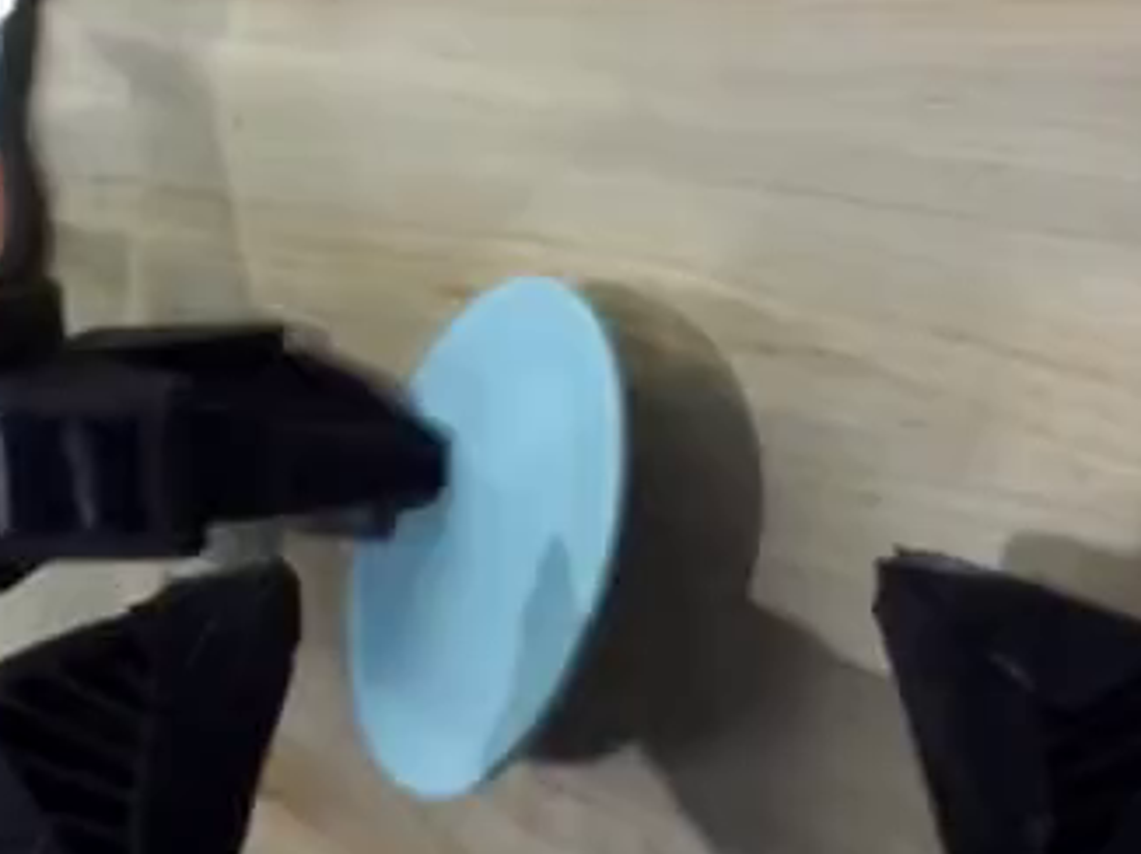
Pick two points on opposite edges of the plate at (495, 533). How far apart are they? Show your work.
Physical size ~ 11.4 cm
Edge pixels: (408, 794), (573, 288)
Size in pixels = sqrt((573 - 408)**2 + (794 - 288)**2) = 532 px
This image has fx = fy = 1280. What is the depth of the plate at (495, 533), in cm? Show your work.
Depth = focal length * physical size / size in pixels = 1280 * 11.4 / 532 = 27.4 cm
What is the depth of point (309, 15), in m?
0.358
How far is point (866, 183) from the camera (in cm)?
26.3
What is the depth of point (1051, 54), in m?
0.243
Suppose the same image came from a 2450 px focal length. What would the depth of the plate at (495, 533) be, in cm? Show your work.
Depth = focal length * physical size / size in pixels = 2450 * 11.4 / 532 = 52.5 cm
